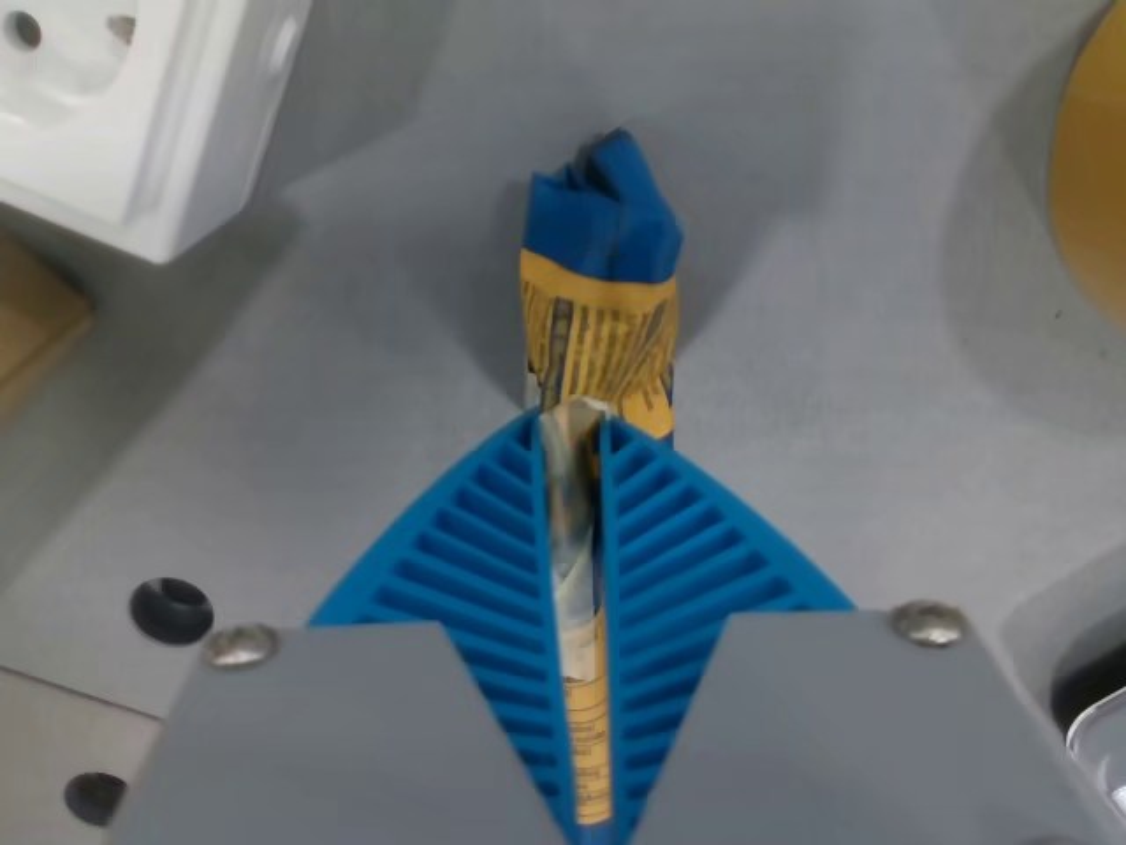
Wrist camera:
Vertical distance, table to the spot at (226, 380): 0 inches
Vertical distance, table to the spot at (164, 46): 2 inches
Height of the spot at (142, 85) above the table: 2 inches
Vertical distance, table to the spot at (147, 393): 0 inches
